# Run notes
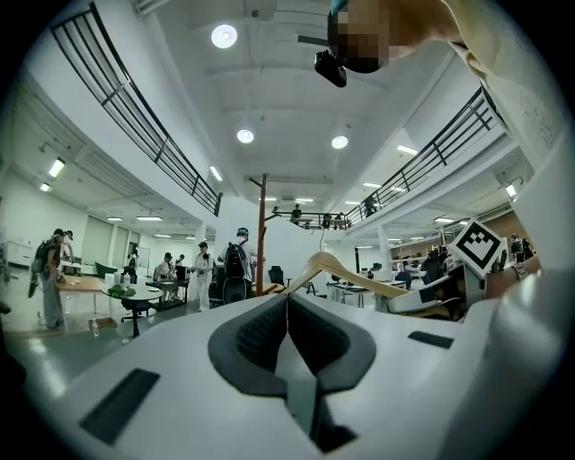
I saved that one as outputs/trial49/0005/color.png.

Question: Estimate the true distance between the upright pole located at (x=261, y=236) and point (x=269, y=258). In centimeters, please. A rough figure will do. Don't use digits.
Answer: Four hundred twenty-eight centimetres.

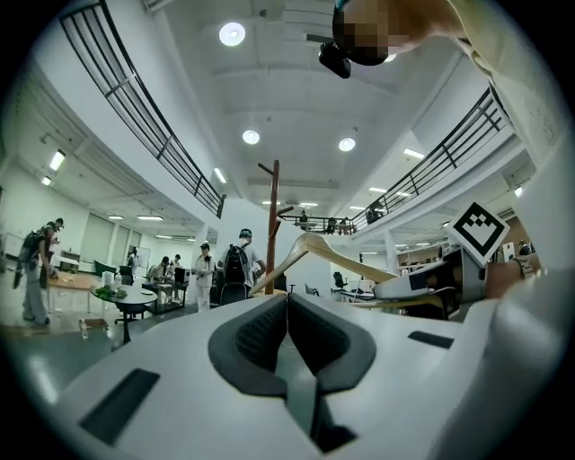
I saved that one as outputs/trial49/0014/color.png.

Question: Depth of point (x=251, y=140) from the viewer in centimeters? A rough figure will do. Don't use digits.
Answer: Four hundred twenty-two centimetres.

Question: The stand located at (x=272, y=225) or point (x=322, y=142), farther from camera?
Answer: Point (x=322, y=142).

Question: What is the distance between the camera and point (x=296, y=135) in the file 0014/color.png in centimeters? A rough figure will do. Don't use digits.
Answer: Four hundred sixty-five centimetres.

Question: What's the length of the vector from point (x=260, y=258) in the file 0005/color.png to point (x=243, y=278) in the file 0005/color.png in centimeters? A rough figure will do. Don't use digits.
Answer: One hundred thirty-three centimetres.

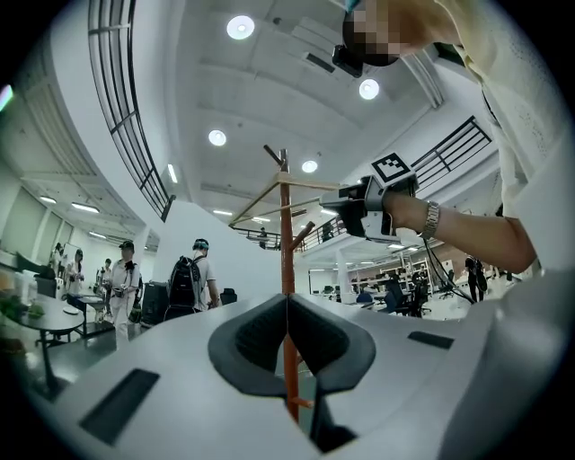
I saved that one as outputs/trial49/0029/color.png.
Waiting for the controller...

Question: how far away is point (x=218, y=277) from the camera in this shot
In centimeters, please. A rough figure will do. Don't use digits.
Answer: Three hundred seventy-eight centimetres.

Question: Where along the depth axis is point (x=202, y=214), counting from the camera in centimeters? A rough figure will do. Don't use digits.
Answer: Four hundred twenty-seven centimetres.

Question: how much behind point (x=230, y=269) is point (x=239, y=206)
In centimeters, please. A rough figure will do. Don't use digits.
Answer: Three hundred ninety-five centimetres.

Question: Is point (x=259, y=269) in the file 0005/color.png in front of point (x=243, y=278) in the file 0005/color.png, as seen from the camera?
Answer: Yep.

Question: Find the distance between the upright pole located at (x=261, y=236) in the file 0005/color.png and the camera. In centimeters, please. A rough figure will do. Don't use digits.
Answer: Seventy-four centimetres.

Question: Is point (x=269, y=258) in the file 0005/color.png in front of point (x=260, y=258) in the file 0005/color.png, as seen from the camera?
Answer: Nope.

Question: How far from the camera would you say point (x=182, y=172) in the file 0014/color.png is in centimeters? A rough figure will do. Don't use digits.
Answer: Two hundred ninety-seven centimetres.

